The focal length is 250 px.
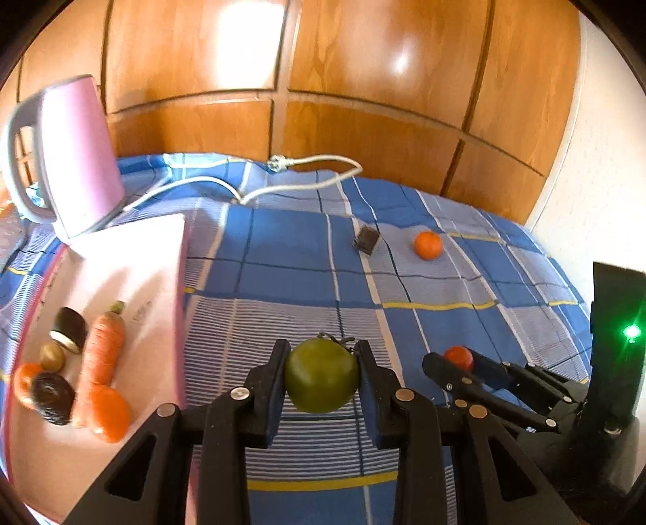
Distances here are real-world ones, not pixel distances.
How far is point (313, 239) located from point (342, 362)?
20.9cm

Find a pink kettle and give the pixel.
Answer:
[77,158]

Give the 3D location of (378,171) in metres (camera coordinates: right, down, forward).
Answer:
(0.118, -0.224, 0.463)

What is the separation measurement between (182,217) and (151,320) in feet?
0.39

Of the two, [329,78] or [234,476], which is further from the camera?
[329,78]

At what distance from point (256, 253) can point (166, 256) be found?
0.333 feet

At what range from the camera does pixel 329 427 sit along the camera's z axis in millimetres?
145

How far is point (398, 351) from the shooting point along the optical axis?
20.0 cm

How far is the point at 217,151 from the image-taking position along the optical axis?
396 mm

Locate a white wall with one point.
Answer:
(598,170)

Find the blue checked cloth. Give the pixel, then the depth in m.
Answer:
(283,259), 0.263 m

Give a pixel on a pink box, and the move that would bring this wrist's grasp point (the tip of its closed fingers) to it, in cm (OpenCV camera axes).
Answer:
(133, 279), offset (-18.9, -3.7, 6.9)

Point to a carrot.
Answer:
(103, 347)

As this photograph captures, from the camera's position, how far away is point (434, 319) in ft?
0.77

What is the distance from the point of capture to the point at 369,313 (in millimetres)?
228

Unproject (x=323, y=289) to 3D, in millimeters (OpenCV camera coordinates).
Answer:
(3, 8, 242)

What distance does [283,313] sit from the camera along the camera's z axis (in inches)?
8.33

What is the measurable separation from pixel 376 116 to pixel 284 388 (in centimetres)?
47.0

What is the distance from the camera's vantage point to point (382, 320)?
0.738ft

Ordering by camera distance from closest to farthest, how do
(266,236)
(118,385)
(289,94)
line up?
(118,385) → (266,236) → (289,94)

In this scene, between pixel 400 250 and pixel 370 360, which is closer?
pixel 370 360

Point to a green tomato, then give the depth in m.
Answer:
[322, 376], 0.093 m

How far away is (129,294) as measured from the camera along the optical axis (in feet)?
0.61
